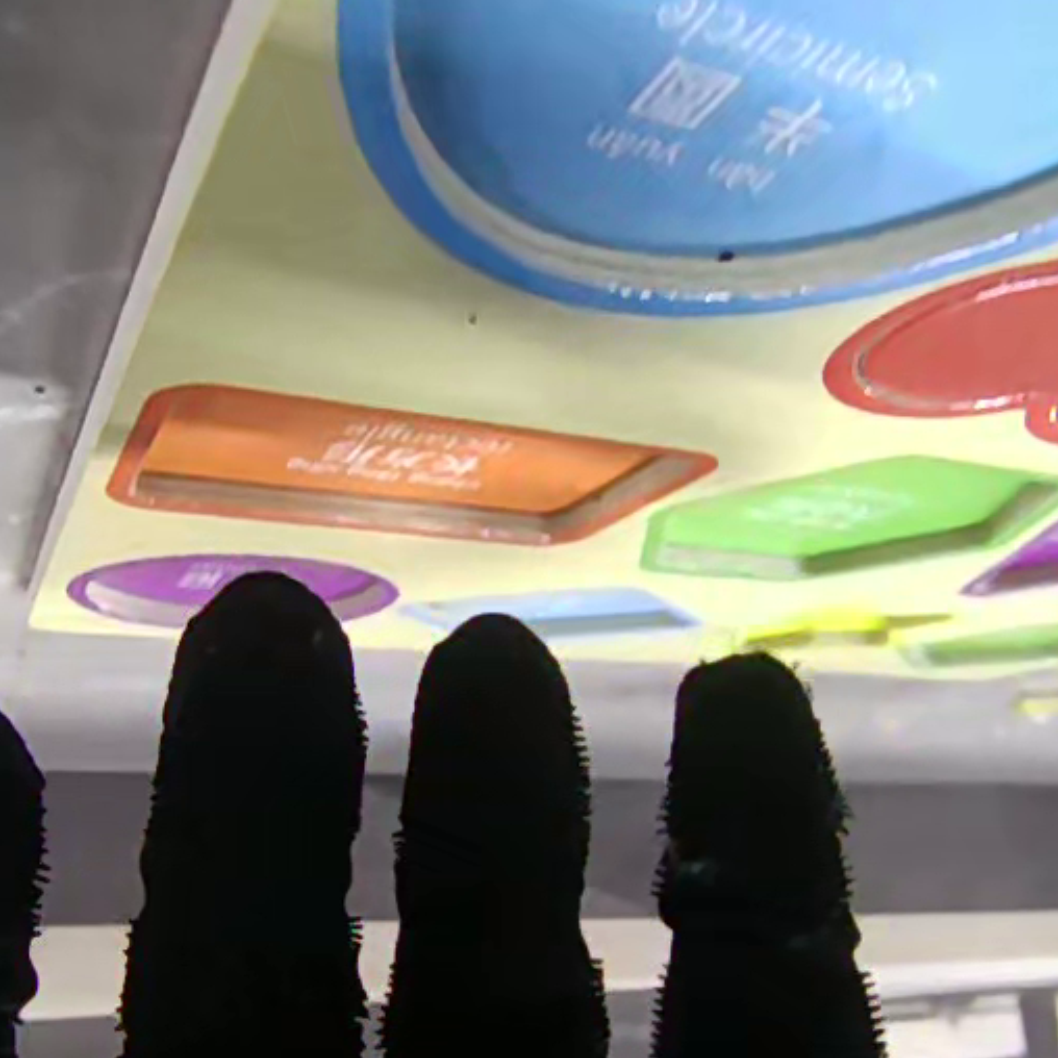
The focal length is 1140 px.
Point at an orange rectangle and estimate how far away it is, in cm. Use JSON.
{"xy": [398, 463], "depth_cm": 12.9}
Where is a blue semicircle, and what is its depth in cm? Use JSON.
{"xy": [794, 78], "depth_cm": 6.6}
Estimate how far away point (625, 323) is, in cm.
9.7
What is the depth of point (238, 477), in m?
0.132
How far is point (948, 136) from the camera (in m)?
0.072
